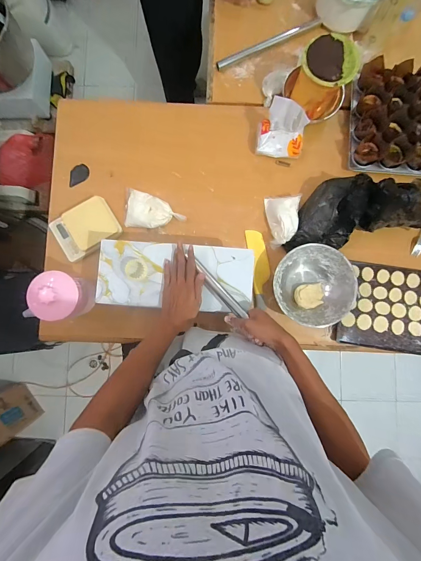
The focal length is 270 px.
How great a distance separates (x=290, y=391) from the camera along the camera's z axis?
43.3cm

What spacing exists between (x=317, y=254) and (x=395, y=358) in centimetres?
118.3

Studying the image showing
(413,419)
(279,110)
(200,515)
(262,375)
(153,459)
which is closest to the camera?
(200,515)

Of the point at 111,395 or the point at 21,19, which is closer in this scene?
the point at 111,395

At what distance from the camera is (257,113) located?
83.0cm

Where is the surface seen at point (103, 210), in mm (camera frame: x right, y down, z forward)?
(-309, -202, 786)

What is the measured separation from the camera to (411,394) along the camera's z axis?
1.531 m

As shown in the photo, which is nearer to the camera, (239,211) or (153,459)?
(153,459)

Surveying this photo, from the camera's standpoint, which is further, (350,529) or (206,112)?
(206,112)

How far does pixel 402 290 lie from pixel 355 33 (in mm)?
789

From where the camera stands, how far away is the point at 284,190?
32.58 inches

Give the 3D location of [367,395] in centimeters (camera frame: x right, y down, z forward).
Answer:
(97.9, 71.6, 169.9)

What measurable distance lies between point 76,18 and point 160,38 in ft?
3.219

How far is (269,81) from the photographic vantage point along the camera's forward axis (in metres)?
0.813

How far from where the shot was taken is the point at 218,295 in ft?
2.101

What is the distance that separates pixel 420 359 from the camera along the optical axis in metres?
1.490

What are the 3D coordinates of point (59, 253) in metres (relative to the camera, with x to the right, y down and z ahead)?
(-0.436, -0.078, 0.786)

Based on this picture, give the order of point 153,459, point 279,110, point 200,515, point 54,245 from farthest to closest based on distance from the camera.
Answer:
point 54,245
point 279,110
point 153,459
point 200,515

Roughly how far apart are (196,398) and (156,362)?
7.02 inches

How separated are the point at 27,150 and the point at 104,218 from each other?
3.546 ft

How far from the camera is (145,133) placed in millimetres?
841

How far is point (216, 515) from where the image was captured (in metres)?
0.211

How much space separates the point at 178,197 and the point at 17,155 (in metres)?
1.100
